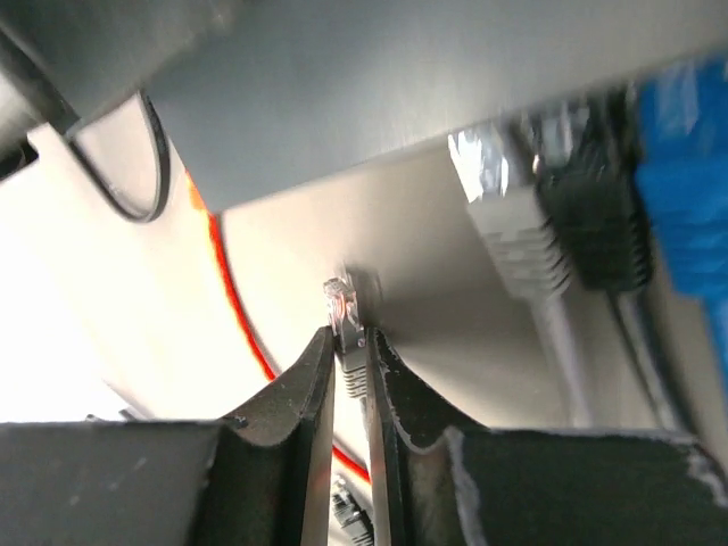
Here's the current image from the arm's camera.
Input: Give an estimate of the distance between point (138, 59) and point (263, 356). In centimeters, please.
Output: Point (138, 59) and point (263, 356) sit about 15.2 cm from each other.
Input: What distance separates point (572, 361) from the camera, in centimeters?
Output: Relative to the camera, point (572, 361) sits at a depth of 10.2 cm.
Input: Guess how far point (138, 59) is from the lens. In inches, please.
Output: The camera sees point (138, 59) at a depth of 3.6 in.
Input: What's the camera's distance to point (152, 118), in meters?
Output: In camera coordinates, point (152, 118) has a depth of 0.170 m.
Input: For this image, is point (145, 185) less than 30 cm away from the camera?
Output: Yes
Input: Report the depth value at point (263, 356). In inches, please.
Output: Measured from the camera, point (263, 356) is 8.6 in away.
